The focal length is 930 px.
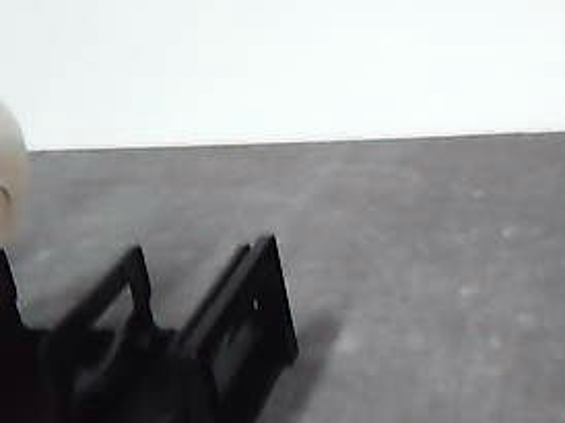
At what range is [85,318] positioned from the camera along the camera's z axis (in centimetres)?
45.9

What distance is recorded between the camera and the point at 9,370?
53.2 cm

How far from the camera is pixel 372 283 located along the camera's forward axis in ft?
1.937

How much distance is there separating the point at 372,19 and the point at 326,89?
0.073 metres

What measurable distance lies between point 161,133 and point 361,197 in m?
0.243

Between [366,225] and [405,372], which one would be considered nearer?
[405,372]

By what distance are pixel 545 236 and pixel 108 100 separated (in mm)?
444

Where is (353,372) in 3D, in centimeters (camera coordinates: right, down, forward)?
(3.9, 8.8, 50.4)

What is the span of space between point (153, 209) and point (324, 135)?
0.565 feet

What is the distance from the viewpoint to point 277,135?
0.847 metres

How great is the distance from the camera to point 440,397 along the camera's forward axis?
18.48 inches

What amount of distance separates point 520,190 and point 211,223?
23.4 centimetres

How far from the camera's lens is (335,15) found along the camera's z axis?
786 millimetres

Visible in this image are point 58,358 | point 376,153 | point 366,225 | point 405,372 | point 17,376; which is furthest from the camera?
point 376,153

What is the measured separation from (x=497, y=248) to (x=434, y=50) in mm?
232

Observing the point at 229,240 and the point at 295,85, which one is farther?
the point at 295,85

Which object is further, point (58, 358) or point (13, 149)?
point (13, 149)

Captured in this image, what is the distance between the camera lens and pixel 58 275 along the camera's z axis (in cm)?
67.7

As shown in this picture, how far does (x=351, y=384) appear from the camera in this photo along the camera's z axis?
49.4 cm

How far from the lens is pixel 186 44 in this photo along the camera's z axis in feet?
2.736

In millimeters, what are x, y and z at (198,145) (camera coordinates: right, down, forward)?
(-76, -60, 877)

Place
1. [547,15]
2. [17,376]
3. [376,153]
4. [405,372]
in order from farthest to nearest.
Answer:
[376,153], [547,15], [17,376], [405,372]

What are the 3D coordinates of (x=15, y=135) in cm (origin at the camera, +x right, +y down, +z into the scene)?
(-13.6, -3.8, 50.2)
